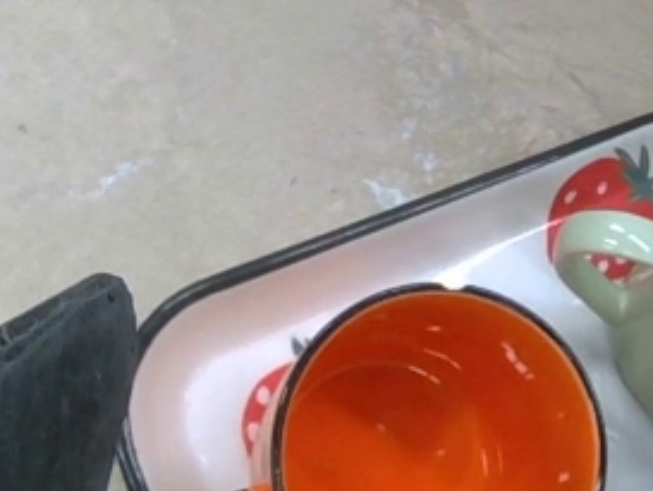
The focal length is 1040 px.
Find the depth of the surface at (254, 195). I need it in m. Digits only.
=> 0.371
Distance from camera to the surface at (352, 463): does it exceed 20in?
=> no
